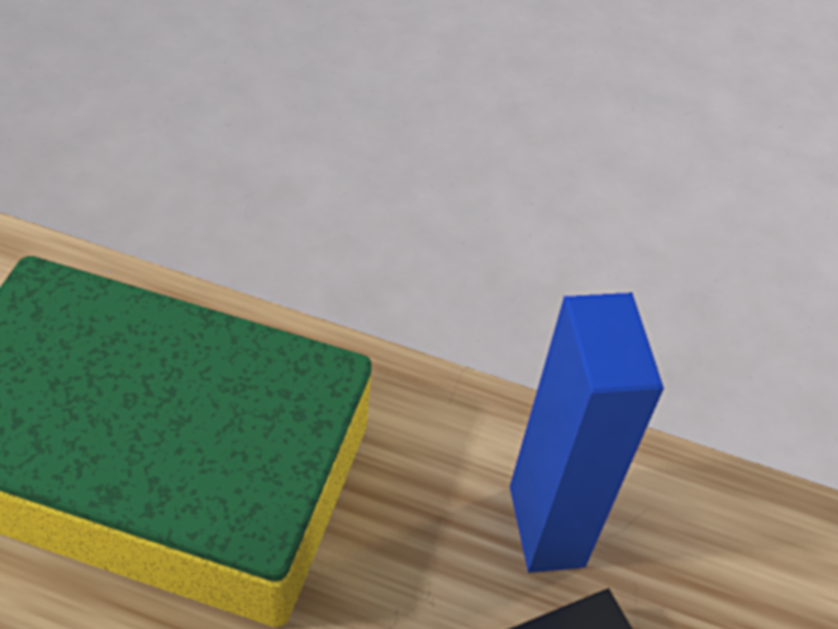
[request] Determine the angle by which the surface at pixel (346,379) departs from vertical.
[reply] 90°.
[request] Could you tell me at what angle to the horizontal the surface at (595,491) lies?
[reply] 90°.
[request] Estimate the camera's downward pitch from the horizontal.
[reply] 51°.
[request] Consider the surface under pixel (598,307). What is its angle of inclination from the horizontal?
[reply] 0°.
